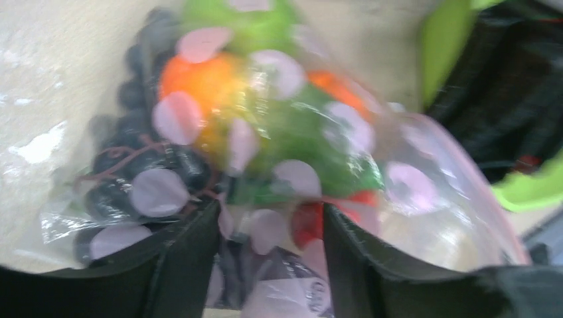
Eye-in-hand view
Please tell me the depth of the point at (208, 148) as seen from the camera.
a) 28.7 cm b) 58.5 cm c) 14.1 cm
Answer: c
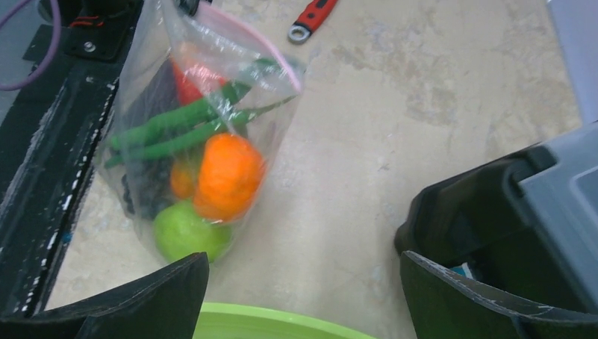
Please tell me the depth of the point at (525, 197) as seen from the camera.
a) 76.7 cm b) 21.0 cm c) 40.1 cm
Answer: b
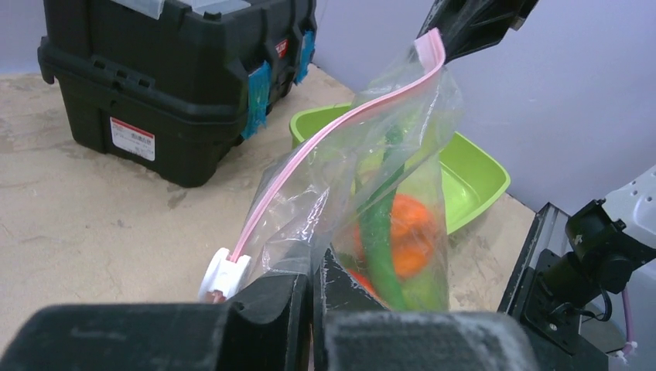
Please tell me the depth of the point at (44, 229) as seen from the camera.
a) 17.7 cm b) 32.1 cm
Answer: b
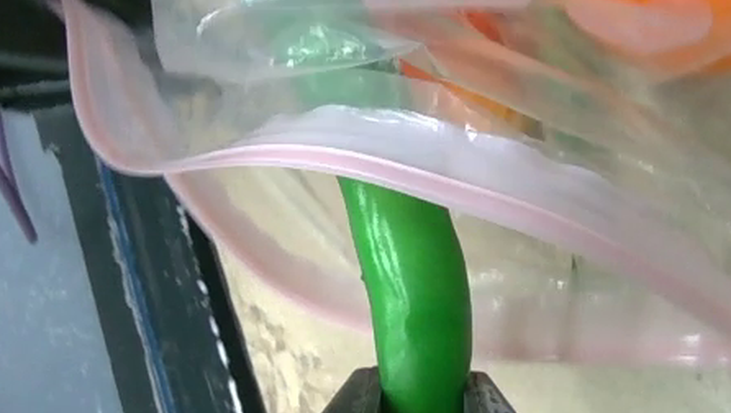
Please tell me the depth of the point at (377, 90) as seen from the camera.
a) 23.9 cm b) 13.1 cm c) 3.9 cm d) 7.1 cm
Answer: b
